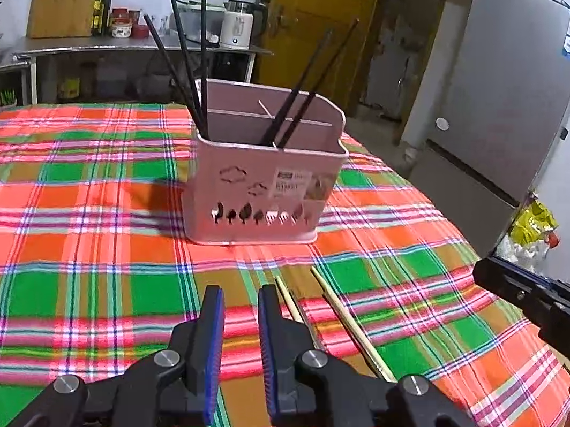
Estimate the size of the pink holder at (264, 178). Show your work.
Physical span: about 17.5 cm
Edge pixels: (255, 244), (278, 88)
Span in the image = sqrt((278 - 255)^2 + (244 - 88)^2) = 158 px
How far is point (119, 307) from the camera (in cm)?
24.4
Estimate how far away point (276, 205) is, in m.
0.327
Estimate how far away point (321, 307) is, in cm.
28.6
